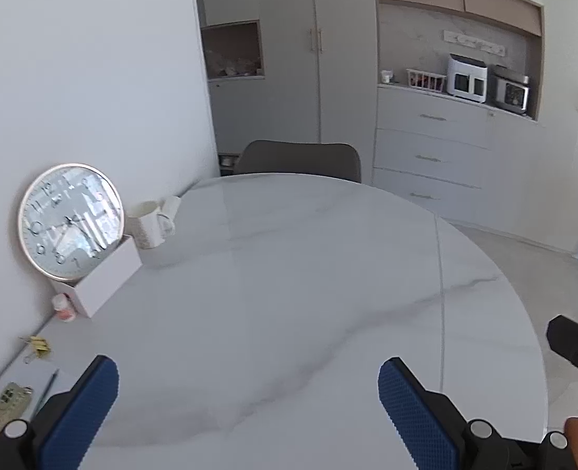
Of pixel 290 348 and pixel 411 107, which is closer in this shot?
pixel 290 348

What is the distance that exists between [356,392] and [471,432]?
1.238 ft

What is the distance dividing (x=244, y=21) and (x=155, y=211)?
5.965 ft

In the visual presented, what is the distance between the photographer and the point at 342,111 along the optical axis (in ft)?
6.721

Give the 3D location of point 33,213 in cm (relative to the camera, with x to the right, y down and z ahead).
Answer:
(-46.5, -5.7, 45.4)

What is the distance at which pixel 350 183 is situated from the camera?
0.994m

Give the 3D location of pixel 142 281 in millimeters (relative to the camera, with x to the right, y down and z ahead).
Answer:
(-296, 91, 600)

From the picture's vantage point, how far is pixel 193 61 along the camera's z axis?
92.9cm

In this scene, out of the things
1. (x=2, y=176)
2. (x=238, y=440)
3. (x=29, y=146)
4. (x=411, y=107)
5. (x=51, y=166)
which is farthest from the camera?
(x=411, y=107)

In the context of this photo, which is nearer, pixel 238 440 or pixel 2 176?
pixel 238 440

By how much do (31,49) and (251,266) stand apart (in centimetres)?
63.9

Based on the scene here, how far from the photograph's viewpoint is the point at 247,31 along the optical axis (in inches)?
76.73

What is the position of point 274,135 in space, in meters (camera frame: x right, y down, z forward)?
(-0.095, -0.734, 2.284)

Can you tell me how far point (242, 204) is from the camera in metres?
0.875

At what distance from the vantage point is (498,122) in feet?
5.678

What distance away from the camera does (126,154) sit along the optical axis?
0.721 metres

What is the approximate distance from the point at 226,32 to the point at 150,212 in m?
1.948

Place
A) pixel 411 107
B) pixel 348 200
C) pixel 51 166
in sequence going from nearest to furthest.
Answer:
pixel 51 166 < pixel 348 200 < pixel 411 107

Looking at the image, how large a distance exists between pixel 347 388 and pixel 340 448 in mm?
93

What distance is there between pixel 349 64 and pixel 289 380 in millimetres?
1982

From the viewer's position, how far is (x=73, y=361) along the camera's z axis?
0.419 m

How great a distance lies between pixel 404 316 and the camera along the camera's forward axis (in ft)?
1.720

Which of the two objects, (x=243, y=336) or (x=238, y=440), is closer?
(x=238, y=440)
